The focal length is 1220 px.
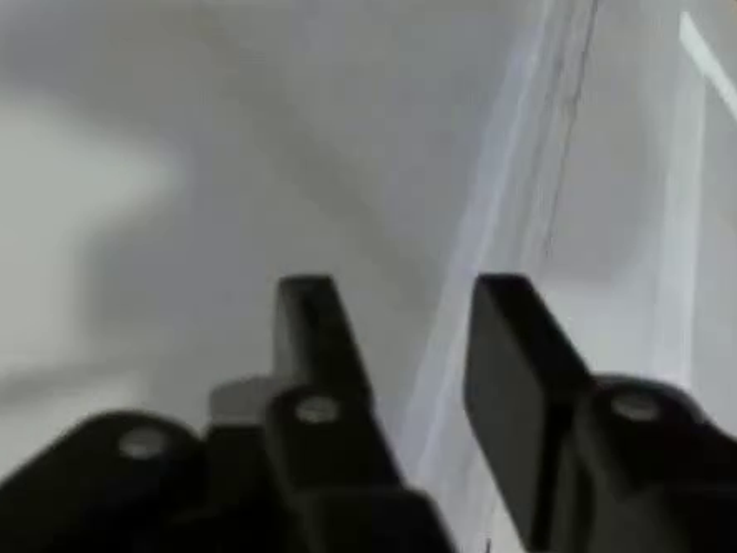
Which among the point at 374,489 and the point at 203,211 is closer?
the point at 374,489

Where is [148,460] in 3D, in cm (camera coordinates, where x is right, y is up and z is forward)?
(-2.1, -1.8, 11.6)

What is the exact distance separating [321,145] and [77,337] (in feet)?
0.653

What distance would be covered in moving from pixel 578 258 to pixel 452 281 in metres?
0.165

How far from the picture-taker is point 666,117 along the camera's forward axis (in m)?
0.997

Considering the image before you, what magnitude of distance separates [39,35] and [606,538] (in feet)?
1.107

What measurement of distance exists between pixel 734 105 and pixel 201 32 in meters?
0.792

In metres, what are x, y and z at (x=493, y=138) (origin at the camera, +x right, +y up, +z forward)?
(0.069, 0.078, 0.707)

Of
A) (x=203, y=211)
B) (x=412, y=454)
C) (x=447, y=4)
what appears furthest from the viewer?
(x=447, y=4)

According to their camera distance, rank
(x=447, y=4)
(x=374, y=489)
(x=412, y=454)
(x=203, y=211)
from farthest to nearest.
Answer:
(x=447, y=4) > (x=412, y=454) > (x=203, y=211) > (x=374, y=489)

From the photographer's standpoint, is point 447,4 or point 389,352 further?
point 447,4

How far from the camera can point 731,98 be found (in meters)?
1.178

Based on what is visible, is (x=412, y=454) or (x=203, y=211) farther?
(x=412, y=454)

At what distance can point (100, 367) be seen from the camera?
1.248 feet

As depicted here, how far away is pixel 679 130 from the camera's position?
1.012 metres

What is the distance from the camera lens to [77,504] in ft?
0.354

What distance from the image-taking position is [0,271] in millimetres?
360

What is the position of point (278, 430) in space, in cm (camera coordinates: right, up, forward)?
(-1.0, -1.6, 12.5)

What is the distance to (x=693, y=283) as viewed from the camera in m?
0.901

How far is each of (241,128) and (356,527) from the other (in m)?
0.410

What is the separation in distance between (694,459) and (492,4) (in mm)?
681

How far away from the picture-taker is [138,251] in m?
0.416

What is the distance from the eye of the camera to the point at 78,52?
0.427m
